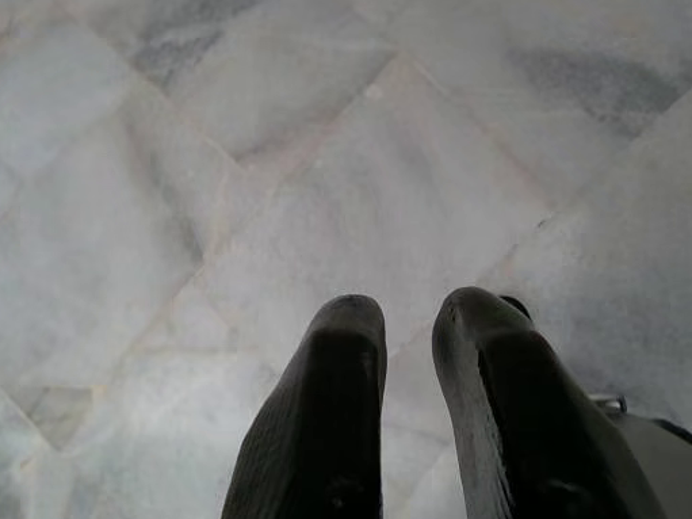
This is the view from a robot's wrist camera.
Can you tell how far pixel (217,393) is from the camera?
Approx. 72.4 cm.
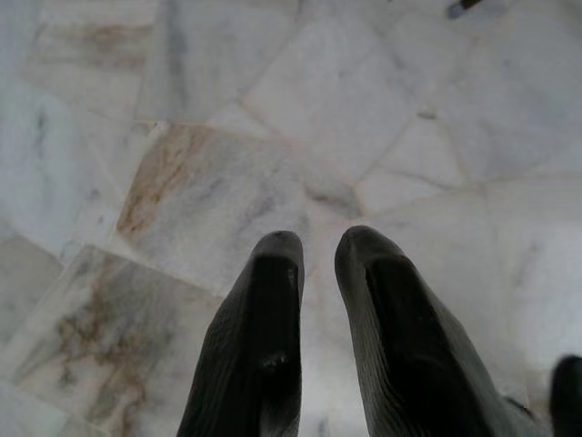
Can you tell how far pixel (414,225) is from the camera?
Approx. 68.9 cm.
